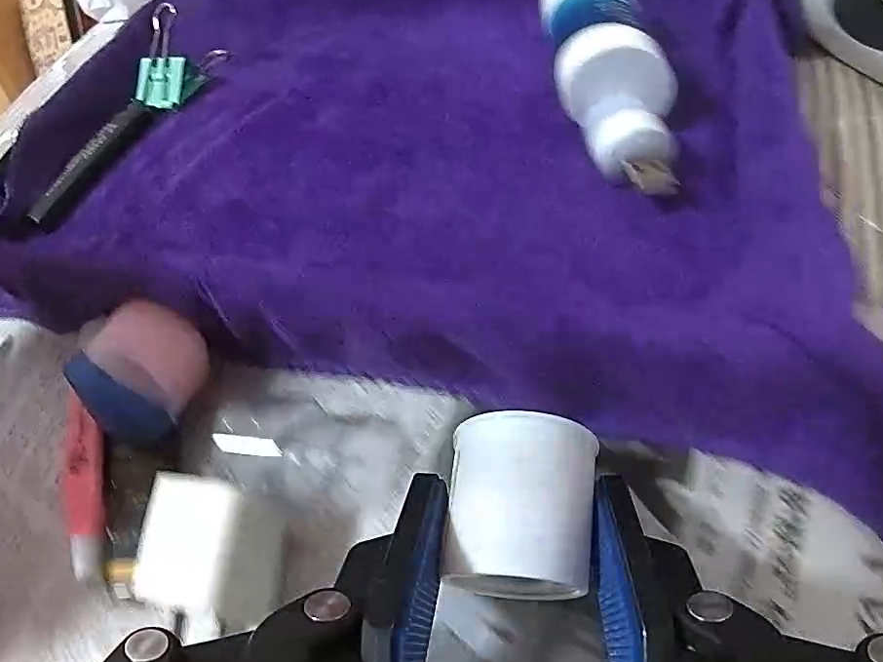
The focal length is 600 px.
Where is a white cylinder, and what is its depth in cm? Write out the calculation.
Position in the image: (519, 501)
Endpoints: (449, 500), (592, 510)
Span in the image = sqrt((592 - 449)**2 + (510 - 500)**2) = 143 px
Actual span ~ 2.6 cm
Distance = focal length * actual span / span in the image = 600 * 2.6 / 143 = 10.9 cm
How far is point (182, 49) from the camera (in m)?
0.269
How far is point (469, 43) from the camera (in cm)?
23.5
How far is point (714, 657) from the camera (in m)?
0.067
